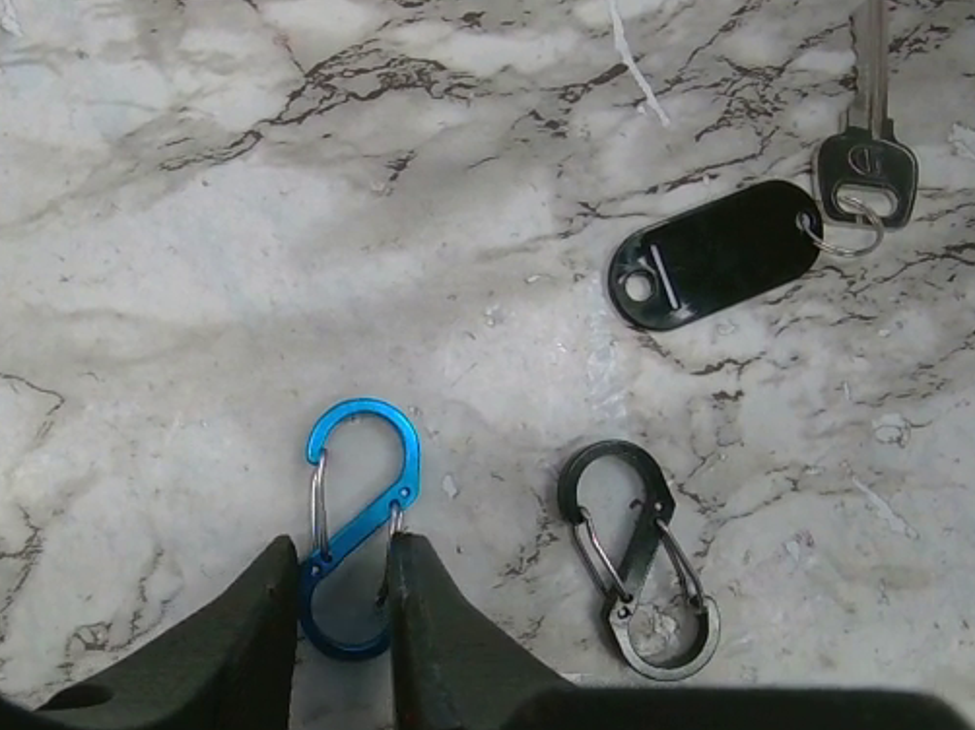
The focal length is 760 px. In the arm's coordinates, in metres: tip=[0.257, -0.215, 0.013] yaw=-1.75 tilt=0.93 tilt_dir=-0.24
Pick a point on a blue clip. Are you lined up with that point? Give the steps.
Blue clip: at (371, 527)
Going straight down, the gripper lands at: (344, 552)
Offset right in the image ≈ 0.006 m
Offset up in the image ≈ 0.005 m
Image right, in the arm's axes = (cos(yaw), sin(yaw)) = (cos(-1.75), sin(-1.75)) = (-0.178, -0.984)
Image up, in the arm's axes = (-sin(yaw), cos(yaw)) = (0.984, -0.178)
Move = offset right × image right + offset up × image up = 0.006 × (-0.178, -0.984) + 0.005 × (0.984, -0.178) = (0.004, -0.007) m
Goal = tip + move = (0.257, -0.215) + (0.004, -0.007) = (0.261, -0.222) m
Length of the move = √(0.004² + (-0.007)²) = 0.008 m
Lined up (within 0.02 m)? 0.008 < 0.02, so yes
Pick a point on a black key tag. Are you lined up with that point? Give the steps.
Black key tag: at (719, 255)
Going straight down, the gripper lands at: (344, 552)
Offset right in the image ≈ 0.079 m
Offset up in the image ≈ 0.062 m
Image right, in the arm's axes = (cos(yaw), sin(yaw)) = (cos(-1.75), sin(-1.75)) = (-0.178, -0.984)
Image up, in the arm's axes = (-sin(yaw), cos(yaw)) = (0.984, -0.178)
Move = offset right × image right + offset up × image up = 0.079 × (-0.178, -0.984) + 0.062 × (0.984, -0.178) = (0.047, -0.089) m
Goal = tip + move = (0.257, -0.215) + (0.047, -0.089) = (0.304, -0.304) m
Length of the move = √(0.047² + (-0.089)²) = 0.101 m
Lined up (within 0.02 m)? 0.101 ≥ 0.02, so no
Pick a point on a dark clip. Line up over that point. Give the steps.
Dark clip: at (641, 560)
Going straight down, the gripper lands at: (344, 552)
Offset right in the image ≈ 0.061 m
Offset up in the image ≈ -0.001 m
Image right, in the arm's axes = (cos(yaw), sin(yaw)) = (cos(-1.75), sin(-1.75)) = (-0.178, -0.984)
Image up, in the arm's axes = (-sin(yaw), cos(yaw)) = (0.984, -0.178)
Move = offset right × image right + offset up × image up = 0.061 × (-0.178, -0.984) + (-0.001) × (0.984, -0.178) = (-0.012, -0.060) m
Goal = tip + move = (0.257, -0.215) + (-0.012, -0.060) = (0.245, -0.275) m
Length of the move = √((-0.012)² + (-0.060)²) = 0.061 m
Lined up to begin with (within 0.02 m)? 0.061 ≥ 0.02, so no
